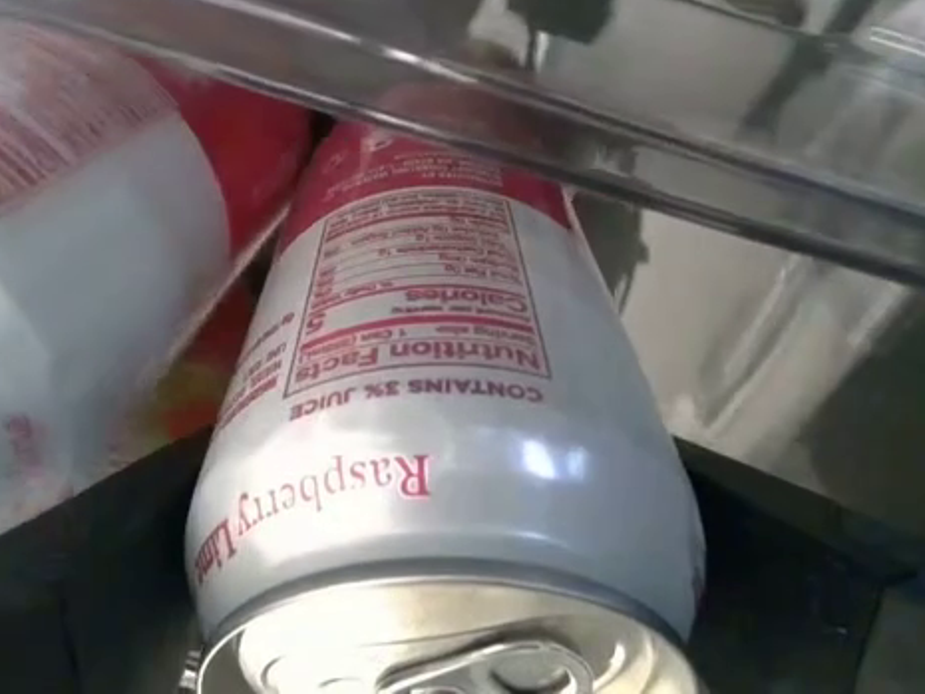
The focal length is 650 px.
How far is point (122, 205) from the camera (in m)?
0.089
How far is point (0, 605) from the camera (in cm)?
5.2
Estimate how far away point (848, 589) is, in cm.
6.4
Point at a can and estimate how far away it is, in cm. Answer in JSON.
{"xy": [444, 531], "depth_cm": 6.2}
